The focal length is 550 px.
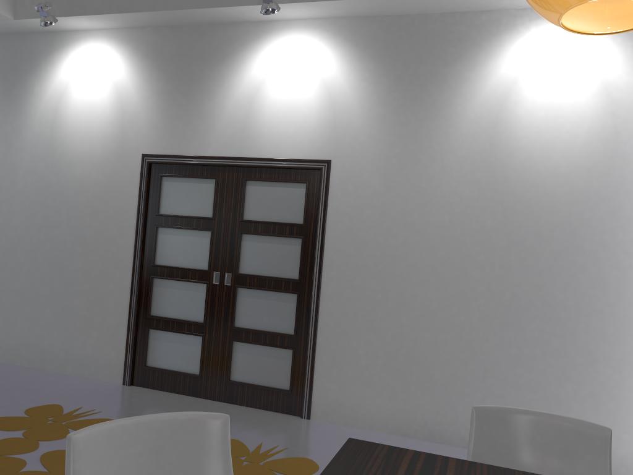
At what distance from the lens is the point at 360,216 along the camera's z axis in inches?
168

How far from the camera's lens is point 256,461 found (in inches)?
135

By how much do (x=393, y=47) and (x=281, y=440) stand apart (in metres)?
3.03

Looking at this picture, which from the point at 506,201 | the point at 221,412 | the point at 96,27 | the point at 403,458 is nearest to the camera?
the point at 403,458

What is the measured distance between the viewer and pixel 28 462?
3.16m

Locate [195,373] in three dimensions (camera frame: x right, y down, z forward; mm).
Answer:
(-1041, 1168, 4699)

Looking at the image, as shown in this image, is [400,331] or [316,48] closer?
[400,331]

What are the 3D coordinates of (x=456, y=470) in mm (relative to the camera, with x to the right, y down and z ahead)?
(399, 664, 1560)

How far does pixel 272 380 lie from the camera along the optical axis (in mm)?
4482

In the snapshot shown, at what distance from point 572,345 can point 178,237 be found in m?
3.23

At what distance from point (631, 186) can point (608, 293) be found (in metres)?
0.74

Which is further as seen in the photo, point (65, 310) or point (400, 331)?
point (65, 310)

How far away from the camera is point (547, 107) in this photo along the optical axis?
12.7ft

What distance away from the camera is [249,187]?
4.60 meters

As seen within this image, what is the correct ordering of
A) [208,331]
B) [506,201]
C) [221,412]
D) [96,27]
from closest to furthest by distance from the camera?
[506,201]
[221,412]
[208,331]
[96,27]

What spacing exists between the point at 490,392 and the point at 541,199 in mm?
1422

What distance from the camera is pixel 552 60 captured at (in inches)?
153

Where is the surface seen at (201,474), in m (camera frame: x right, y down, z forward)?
(-0.37, 0.76, 1.76)

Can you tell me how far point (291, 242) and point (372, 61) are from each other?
5.14 ft

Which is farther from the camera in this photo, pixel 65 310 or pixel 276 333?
pixel 65 310

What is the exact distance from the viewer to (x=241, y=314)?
15.0ft

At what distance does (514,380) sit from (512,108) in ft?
6.38

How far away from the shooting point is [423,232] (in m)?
4.11
